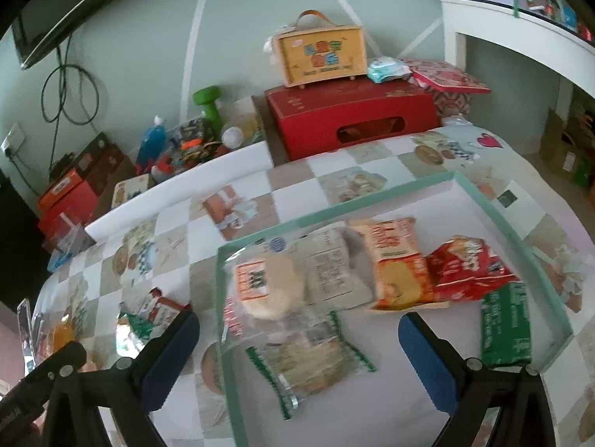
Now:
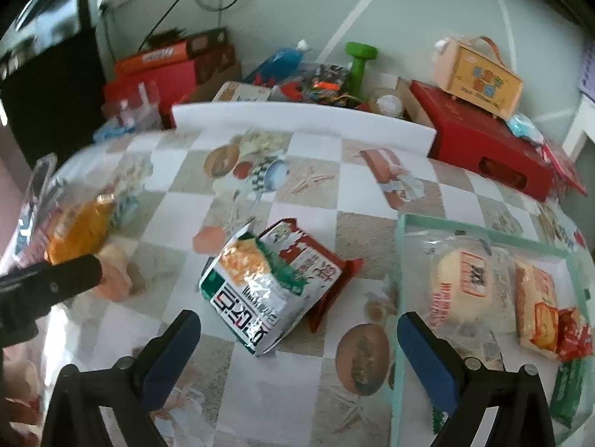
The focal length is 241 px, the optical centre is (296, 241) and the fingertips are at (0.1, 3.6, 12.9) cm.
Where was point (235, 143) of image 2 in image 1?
[124, 242]
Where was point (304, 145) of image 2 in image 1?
[165, 220]
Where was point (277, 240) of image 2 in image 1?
[147, 307]
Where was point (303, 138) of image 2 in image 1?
[165, 213]
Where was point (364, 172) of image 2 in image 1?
[206, 220]
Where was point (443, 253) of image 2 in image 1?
[234, 271]
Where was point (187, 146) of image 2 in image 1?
[100, 257]
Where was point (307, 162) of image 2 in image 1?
[167, 235]
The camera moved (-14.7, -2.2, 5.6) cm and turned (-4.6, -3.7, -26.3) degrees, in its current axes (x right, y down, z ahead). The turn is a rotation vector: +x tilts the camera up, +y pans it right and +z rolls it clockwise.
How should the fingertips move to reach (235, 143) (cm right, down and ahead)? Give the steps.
Same point in image 1: (124, 242)
Lens distortion: too large to triangulate
Depth by eye ≈ 27.1 cm
Right of the camera ≈ -7.6 cm
Down from the camera ≈ -12.1 cm
Offset = (right, down, depth) − fingertips = (-7.6, -12.1, 27.1) − (0.1, 3.6, 12.9) = (-7.7, -15.7, 14.2) cm
Is that point where the fingertips would close? no
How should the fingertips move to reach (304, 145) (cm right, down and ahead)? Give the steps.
Same point in image 1: (165, 220)
Lens distortion: too large to triangulate
Depth by eye ≈ 27.1 cm
Right of the camera ≈ 0.9 cm
Down from the camera ≈ -11.5 cm
Offset = (right, down, depth) − fingertips = (0.9, -11.5, 27.1) − (0.1, 3.6, 12.9) = (0.8, -15.1, 14.2) cm
Is that point where the fingertips would close? no
